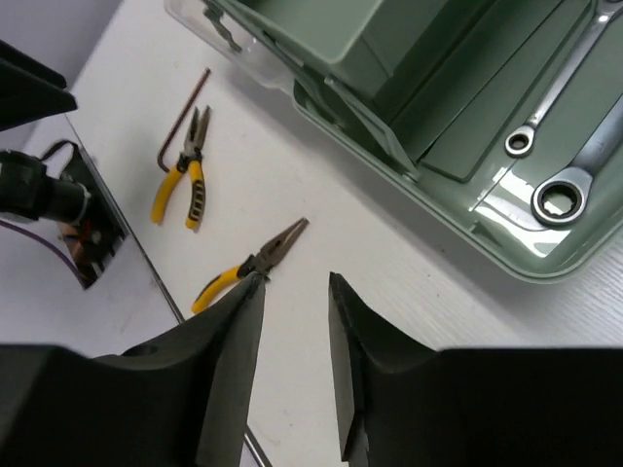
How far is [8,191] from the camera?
466 mm

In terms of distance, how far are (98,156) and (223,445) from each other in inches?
25.35

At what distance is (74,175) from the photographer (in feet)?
2.046

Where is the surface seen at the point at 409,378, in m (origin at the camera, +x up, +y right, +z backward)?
(-0.015, 0.011, -0.041)

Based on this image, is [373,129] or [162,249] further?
[162,249]

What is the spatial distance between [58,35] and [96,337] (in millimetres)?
549

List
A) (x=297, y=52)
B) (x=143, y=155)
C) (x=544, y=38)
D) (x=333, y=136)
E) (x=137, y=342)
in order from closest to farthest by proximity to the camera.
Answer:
(x=297, y=52), (x=333, y=136), (x=544, y=38), (x=137, y=342), (x=143, y=155)

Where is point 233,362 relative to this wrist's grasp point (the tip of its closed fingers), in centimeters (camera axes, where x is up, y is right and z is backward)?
(-1.3, -1.2, 5.9)

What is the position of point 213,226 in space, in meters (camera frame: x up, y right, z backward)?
(0.015, -0.114, -0.442)

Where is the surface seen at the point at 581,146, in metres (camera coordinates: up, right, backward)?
(0.065, 0.188, -0.262)

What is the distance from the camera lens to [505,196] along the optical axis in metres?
0.282

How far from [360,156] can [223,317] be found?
164 millimetres

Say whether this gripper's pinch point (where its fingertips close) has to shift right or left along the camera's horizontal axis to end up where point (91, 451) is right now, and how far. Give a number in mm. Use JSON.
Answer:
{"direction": "left", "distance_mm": 17}

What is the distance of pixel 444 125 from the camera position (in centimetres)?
30.9

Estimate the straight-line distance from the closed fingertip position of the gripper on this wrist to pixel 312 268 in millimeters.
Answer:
213

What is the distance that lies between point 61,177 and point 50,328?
0.251m

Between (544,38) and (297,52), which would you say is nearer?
(297,52)

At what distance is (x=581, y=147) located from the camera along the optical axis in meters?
0.261

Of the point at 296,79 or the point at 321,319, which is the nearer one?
the point at 296,79

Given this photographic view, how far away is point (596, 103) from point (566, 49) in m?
0.049

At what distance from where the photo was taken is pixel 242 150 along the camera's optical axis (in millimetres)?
442

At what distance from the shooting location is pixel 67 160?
0.657m

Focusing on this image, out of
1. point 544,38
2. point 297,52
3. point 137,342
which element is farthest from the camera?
point 137,342

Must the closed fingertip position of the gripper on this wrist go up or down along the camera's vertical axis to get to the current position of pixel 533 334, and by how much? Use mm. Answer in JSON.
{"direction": "down", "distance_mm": 49}

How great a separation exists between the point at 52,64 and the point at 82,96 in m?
0.094

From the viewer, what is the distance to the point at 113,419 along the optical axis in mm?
43

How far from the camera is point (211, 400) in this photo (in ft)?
0.236
